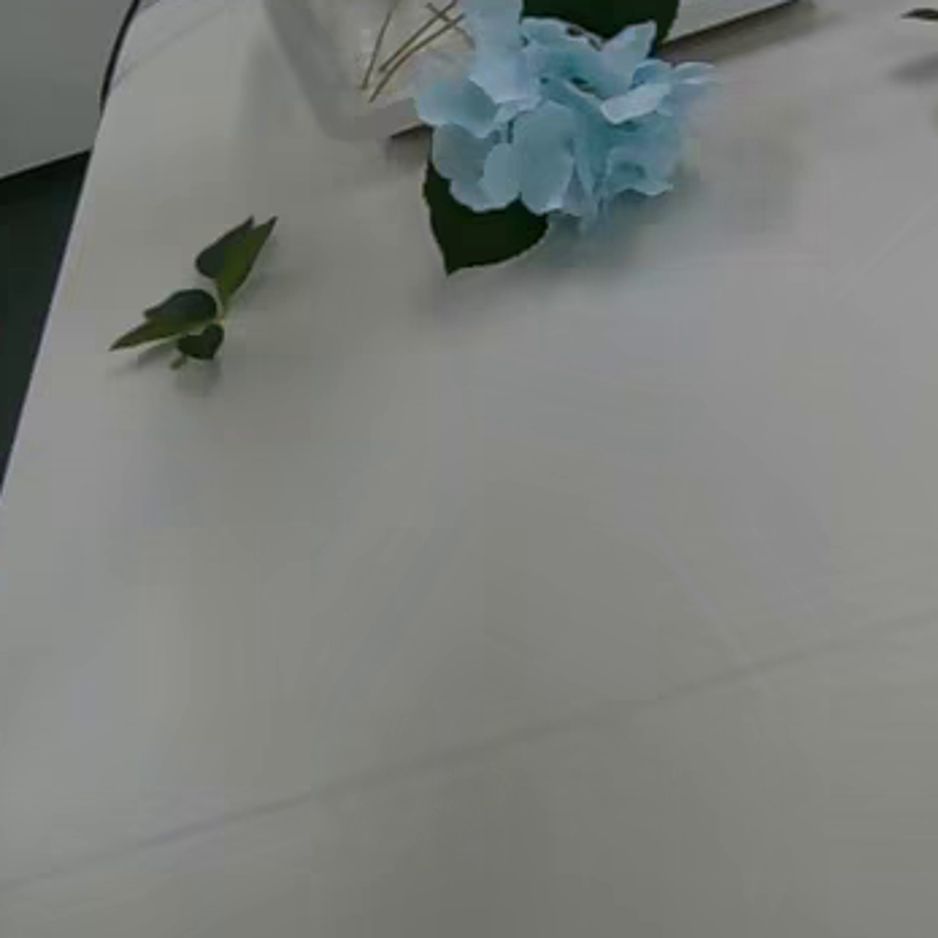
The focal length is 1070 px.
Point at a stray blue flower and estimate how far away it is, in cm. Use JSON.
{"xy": [544, 125], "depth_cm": 53.2}
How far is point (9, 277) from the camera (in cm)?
225.7
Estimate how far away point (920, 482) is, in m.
0.434
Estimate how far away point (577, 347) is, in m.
0.538
